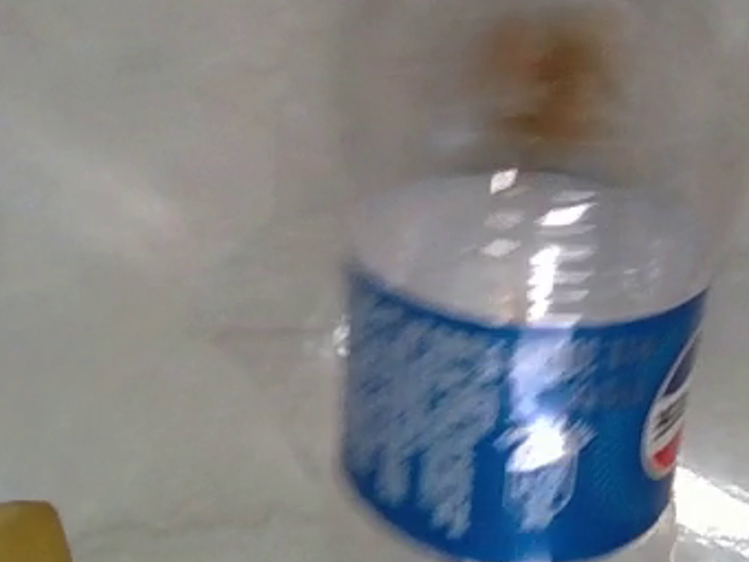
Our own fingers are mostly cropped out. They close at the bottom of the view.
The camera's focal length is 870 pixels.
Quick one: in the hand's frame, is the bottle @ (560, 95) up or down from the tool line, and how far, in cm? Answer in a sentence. The gripper's vertical error to the bottle @ (560, 95), expressed in its own frame, is 2.3cm up.
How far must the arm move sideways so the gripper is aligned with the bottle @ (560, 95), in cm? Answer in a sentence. The left-right offset of the bottle with respect to the end effector is 1.9cm to the right.
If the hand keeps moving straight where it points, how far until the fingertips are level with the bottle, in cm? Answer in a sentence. Along where the gripper points, the separation between its tips and the bottle is 8.5cm.
